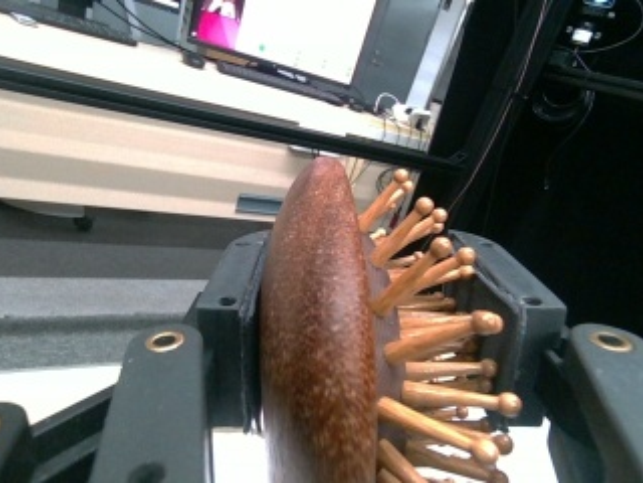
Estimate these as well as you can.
the brown hairbrush seen at x=342, y=333 depth estimate (inches):
3
closer one (pixel x=322, y=81, pixel x=322, y=401):
pixel x=322, y=401
pixel x=175, y=59 or pixel x=276, y=280 farther away:
pixel x=175, y=59
depth of pixel x=362, y=186 (inches):
62
pixel x=185, y=427 camera range (inches):
2
spatial distance pixel x=185, y=427 to the brown hairbrush seen at x=342, y=333 (inches):
1
real distance pixel x=322, y=81 to pixel x=175, y=59 (inches):
22
real distance pixel x=276, y=280 to pixel x=322, y=401 (inches):
1
